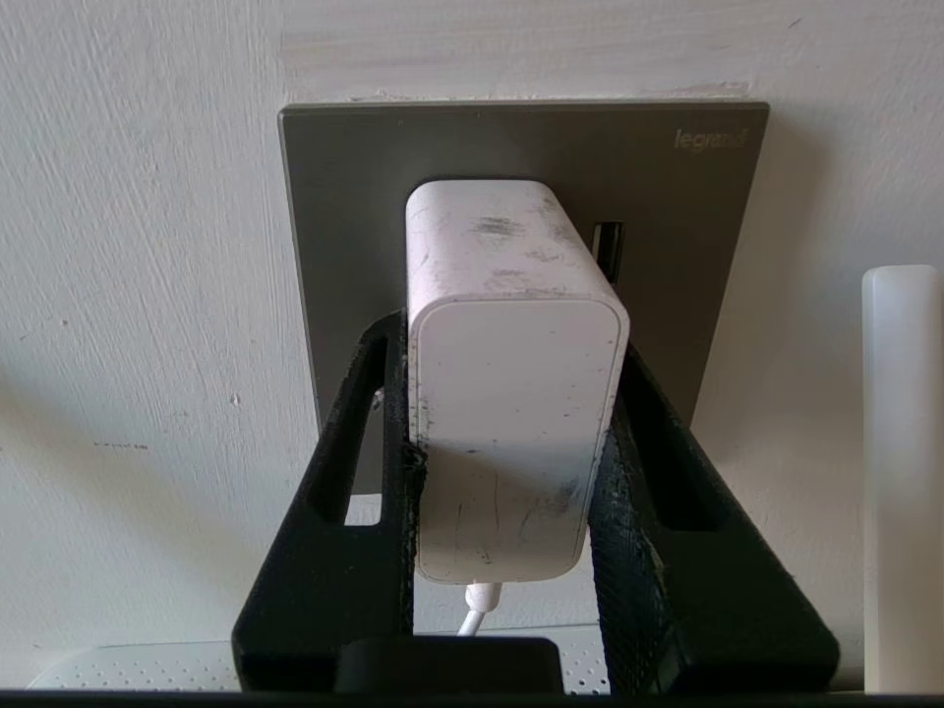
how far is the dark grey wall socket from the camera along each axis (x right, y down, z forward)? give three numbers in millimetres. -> (38, -37, 119)
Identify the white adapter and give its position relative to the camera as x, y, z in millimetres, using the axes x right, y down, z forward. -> (11, -6, 88)
